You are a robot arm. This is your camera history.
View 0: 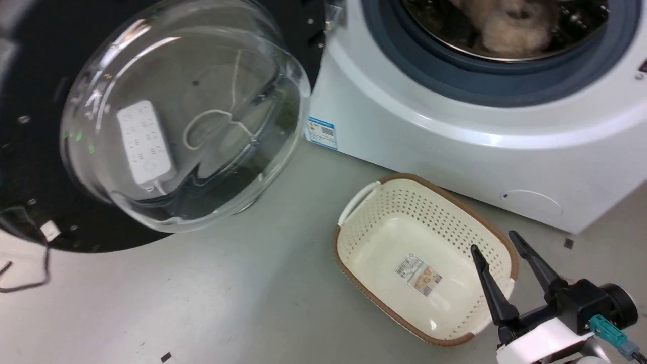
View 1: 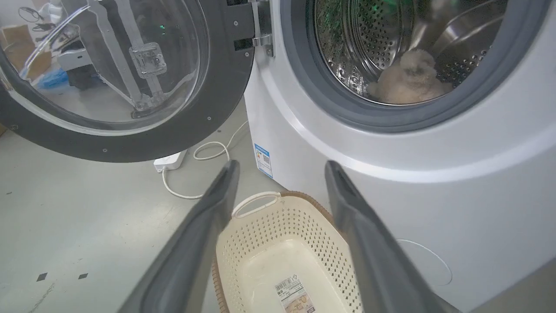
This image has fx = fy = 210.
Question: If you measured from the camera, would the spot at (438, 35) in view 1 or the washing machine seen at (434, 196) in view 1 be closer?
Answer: The washing machine seen at (434, 196) in view 1 sits closer.

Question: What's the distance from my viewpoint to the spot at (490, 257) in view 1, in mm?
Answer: Roughly 288 mm.

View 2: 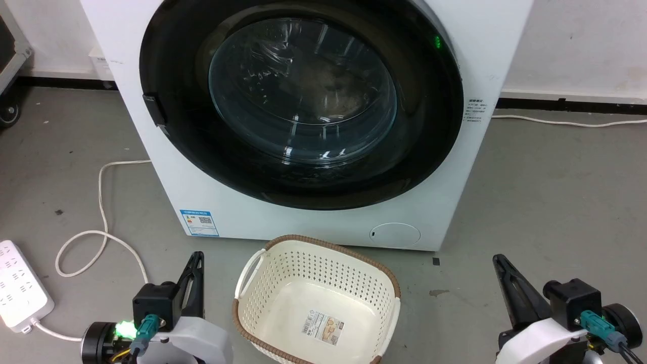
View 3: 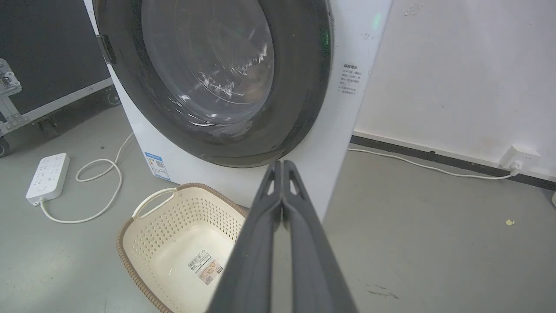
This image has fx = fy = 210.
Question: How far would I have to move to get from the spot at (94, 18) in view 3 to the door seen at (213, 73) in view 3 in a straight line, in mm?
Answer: About 279 mm apart.

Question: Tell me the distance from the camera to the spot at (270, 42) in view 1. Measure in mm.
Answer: Estimated at 425 mm.

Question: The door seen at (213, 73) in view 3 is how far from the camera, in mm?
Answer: The camera is 475 mm from the door seen at (213, 73) in view 3.

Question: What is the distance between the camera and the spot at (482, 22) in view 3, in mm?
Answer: That's 613 mm.

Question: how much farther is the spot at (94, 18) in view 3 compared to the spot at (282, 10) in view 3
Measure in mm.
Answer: The spot at (94, 18) in view 3 is farther by 150 mm.

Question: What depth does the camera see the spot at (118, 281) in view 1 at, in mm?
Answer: Somewhere near 506 mm.

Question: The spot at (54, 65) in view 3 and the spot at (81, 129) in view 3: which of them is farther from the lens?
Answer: I think the spot at (81, 129) in view 3.

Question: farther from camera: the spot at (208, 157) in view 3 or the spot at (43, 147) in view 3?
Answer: Looks like the spot at (43, 147) in view 3.

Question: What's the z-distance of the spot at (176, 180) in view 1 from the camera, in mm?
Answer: Close to 779 mm.

